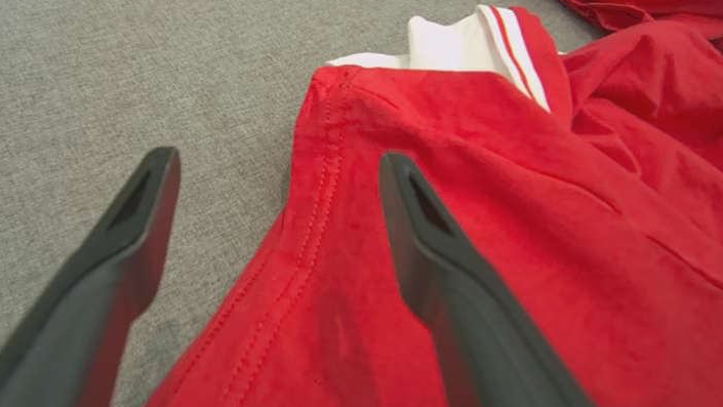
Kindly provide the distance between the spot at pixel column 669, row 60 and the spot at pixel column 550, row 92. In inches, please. 2.6 in.
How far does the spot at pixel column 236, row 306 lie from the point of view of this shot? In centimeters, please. 14.8 cm.
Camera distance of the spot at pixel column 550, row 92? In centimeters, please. 21.9 cm.
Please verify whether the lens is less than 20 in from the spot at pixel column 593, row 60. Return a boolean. True
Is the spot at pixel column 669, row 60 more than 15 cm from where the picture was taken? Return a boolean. True
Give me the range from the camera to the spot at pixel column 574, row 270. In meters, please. 0.176 m.
